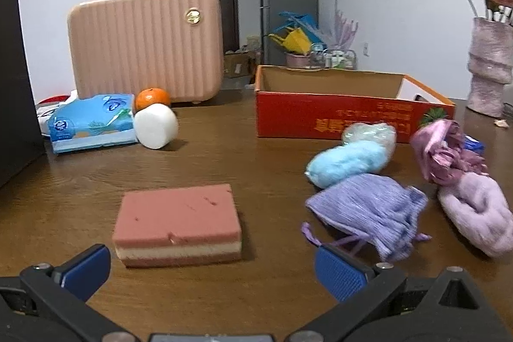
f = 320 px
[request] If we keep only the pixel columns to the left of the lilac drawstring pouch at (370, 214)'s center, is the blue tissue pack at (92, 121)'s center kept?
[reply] Yes.
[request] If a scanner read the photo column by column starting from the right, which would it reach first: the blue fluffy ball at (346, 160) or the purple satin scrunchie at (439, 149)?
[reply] The purple satin scrunchie.
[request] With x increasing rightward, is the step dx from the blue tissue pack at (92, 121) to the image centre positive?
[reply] Yes.
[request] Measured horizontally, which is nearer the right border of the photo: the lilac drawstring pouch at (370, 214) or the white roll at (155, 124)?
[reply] The lilac drawstring pouch.
